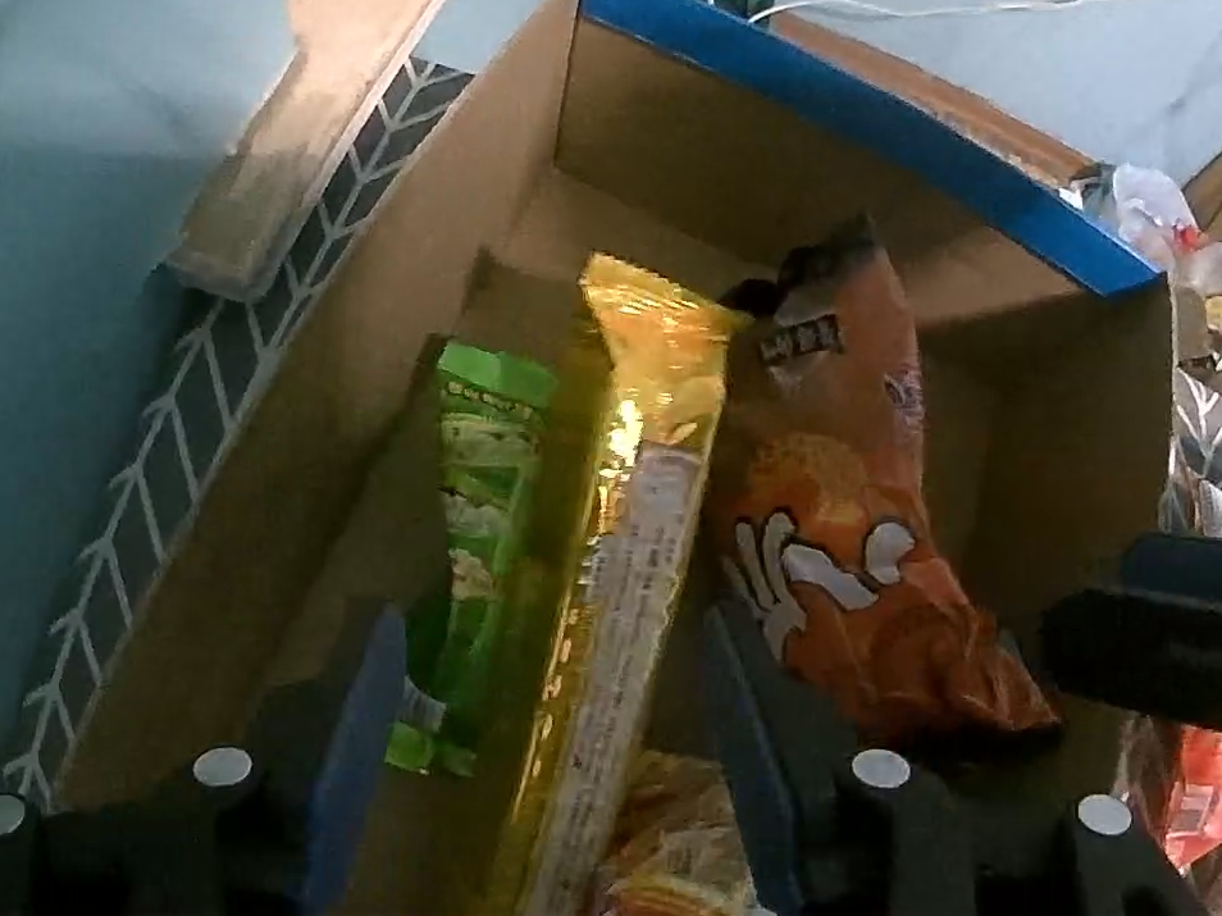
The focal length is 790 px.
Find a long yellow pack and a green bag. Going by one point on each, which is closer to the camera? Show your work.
Long yellow pack: pixel (611, 578), depth: about 18.1 cm
Green bag: pixel (482, 550), depth: about 20.4 cm
Compare the depths: 18.1 < 20.4
Answer: long yellow pack
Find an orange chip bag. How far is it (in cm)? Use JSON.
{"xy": [857, 550], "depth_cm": 18.7}
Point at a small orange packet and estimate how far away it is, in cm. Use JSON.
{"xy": [706, 910], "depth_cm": 15.9}
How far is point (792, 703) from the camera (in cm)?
9.1
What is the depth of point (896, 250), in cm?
25.4
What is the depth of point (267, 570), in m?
0.202
